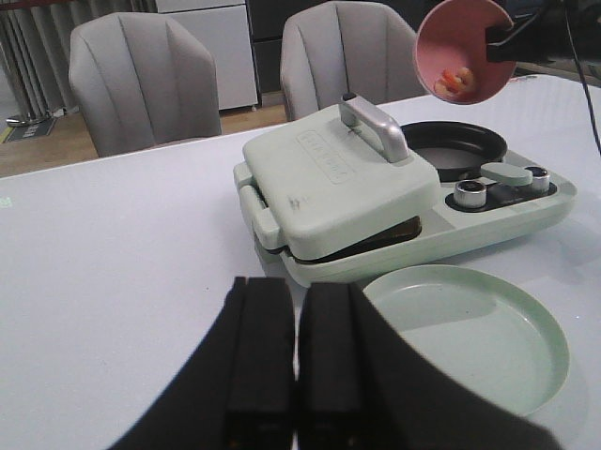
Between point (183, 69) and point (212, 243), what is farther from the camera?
point (183, 69)

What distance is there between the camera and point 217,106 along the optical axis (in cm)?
172.9

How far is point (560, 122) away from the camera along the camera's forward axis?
2.802ft

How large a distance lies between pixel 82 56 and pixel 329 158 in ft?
4.269

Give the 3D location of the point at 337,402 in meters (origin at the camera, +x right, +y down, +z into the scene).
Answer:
(0.006, 0.033, 0.078)

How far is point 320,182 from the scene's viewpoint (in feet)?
1.594

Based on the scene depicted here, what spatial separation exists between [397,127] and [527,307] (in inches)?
8.32

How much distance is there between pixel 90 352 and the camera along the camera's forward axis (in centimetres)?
44.8

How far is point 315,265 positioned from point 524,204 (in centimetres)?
24.5

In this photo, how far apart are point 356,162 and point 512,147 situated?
0.407 meters

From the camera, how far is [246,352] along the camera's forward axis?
0.085 metres

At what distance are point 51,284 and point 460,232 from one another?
0.471 meters

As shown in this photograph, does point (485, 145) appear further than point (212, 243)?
Yes

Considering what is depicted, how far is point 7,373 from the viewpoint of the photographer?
43.2 centimetres

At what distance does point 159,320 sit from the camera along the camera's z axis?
480 millimetres

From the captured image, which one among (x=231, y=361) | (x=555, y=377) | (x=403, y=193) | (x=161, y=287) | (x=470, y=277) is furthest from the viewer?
(x=161, y=287)

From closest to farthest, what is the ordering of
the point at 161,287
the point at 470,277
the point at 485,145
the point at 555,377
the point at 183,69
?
1. the point at 555,377
2. the point at 470,277
3. the point at 161,287
4. the point at 485,145
5. the point at 183,69

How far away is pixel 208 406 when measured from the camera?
2.71 inches

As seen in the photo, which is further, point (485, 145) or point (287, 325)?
point (485, 145)

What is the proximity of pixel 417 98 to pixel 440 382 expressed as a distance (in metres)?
1.025

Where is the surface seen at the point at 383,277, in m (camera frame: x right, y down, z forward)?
(0.084, 0.076, 0.471)

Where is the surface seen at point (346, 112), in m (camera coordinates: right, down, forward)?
(0.055, -0.111, 0.552)

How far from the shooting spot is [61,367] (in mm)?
435
